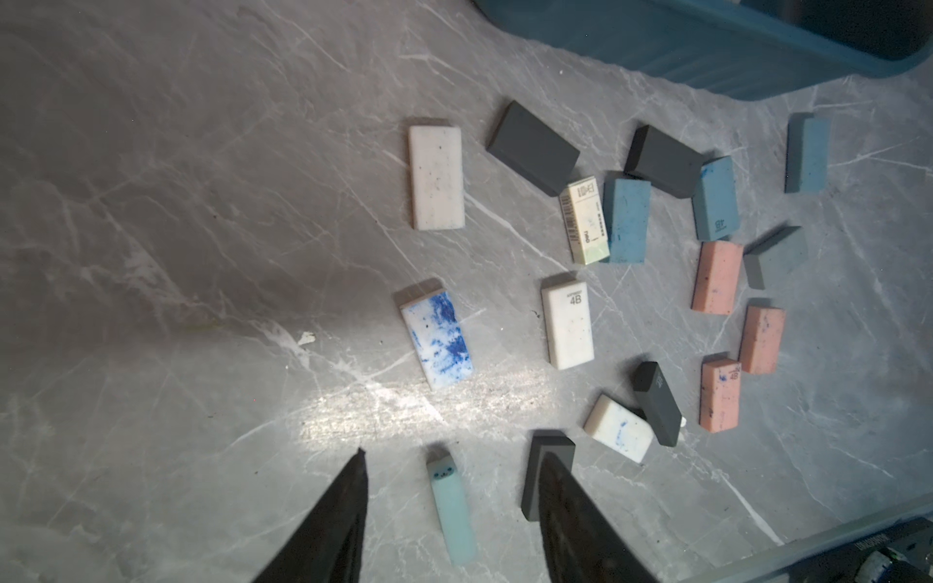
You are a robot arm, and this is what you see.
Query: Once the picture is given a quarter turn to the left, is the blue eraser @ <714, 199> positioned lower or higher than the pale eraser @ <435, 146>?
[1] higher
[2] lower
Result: [1] higher
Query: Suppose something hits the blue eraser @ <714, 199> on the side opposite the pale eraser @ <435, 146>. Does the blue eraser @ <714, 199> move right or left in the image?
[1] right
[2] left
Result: [2] left
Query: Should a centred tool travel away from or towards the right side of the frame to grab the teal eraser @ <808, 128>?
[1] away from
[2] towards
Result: [2] towards
